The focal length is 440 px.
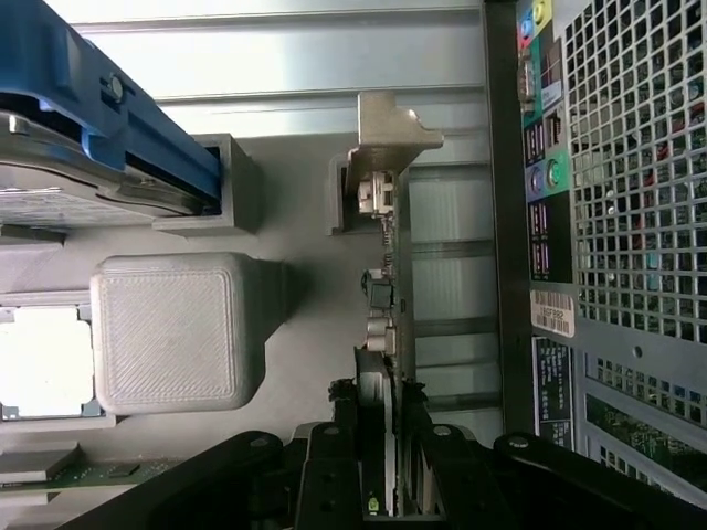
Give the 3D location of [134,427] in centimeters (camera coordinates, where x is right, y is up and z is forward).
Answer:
(-10.8, -7.8, 21.4)

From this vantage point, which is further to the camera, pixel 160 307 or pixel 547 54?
pixel 547 54

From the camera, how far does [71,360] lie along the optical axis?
0.198 meters

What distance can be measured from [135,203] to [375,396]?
100 mm

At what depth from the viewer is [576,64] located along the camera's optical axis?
16.0cm

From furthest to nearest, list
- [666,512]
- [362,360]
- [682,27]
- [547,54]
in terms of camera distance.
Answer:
[547,54], [362,360], [682,27], [666,512]

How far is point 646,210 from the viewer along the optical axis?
0.128m

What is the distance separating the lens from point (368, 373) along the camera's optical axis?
0.144m

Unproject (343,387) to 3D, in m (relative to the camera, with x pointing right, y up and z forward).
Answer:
(-0.003, -0.039, 0.146)

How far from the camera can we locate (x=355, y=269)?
0.218m

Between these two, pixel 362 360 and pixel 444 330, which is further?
pixel 444 330

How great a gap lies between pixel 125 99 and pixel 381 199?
77 mm

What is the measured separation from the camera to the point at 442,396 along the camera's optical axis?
0.225m

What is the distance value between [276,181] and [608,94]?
0.144 m

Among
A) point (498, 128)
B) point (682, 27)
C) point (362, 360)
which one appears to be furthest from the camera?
point (498, 128)

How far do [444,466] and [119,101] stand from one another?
0.104 m

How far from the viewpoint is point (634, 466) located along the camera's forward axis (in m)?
0.167

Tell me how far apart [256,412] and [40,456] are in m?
0.103

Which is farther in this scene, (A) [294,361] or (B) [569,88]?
(A) [294,361]

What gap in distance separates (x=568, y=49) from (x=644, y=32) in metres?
0.039

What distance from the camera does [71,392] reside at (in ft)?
0.651

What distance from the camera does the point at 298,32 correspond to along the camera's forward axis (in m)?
0.219

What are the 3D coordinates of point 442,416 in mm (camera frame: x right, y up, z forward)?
(46, -76, 224)
